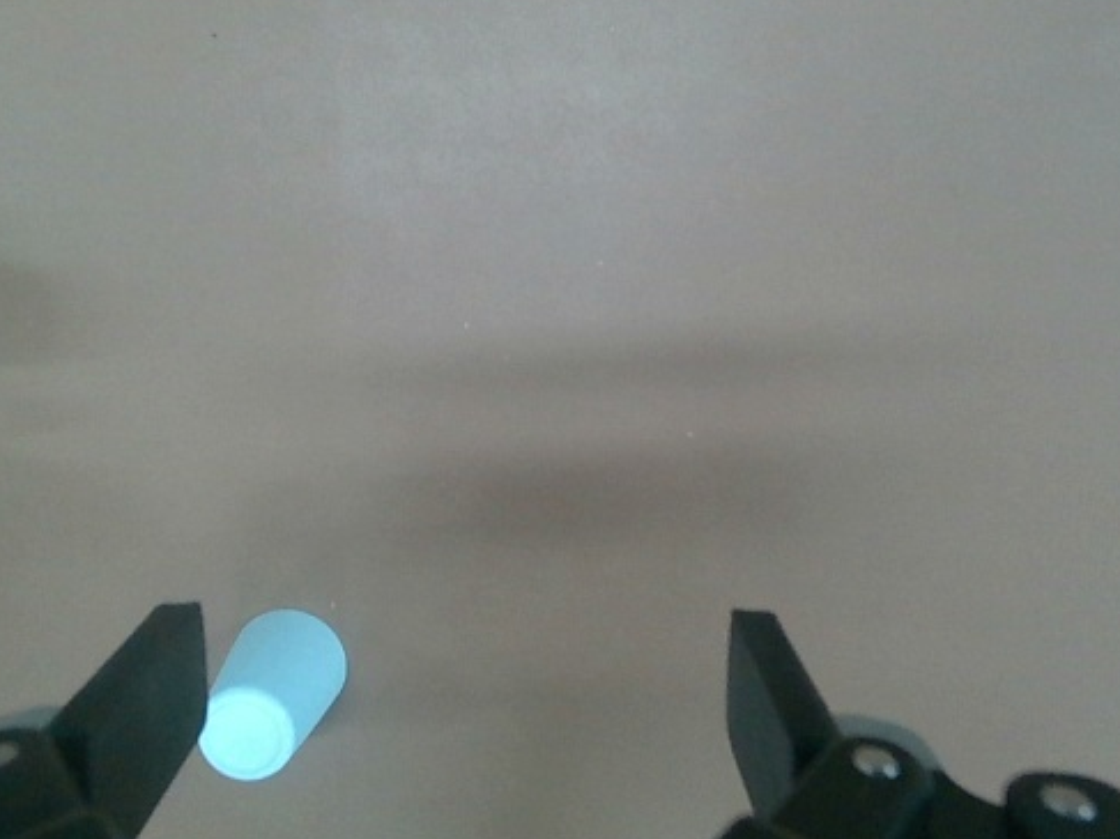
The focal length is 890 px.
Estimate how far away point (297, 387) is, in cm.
56.1
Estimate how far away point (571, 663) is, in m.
0.576
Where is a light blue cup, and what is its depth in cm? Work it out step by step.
Pixel: (281, 679)
Edges: (215, 765), (320, 620)
Size in the image = sqrt((320 - 215)^2 + (765 - 620)^2) = 179 px
Actual size: about 10.2 cm
Depth = focal length * actual size / size in the image = 890 * 10.2 / 179 = 50.7 cm
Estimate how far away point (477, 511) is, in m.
0.567
